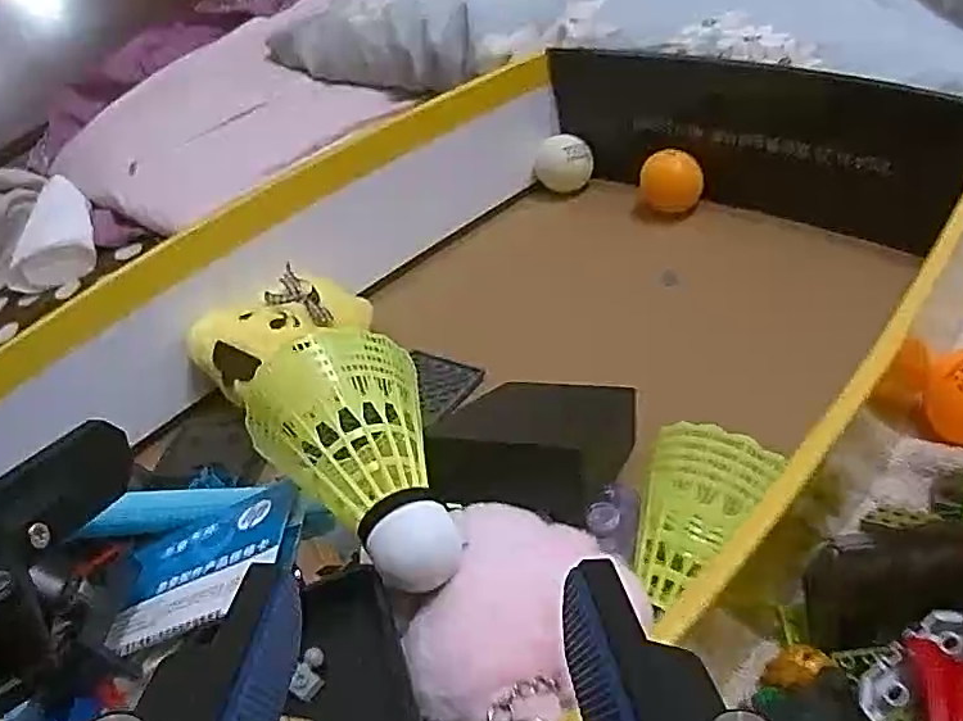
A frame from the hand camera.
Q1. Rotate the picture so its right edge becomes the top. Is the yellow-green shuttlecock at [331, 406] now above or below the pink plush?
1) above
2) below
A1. 2

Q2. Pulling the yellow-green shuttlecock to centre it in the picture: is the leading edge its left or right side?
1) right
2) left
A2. 1

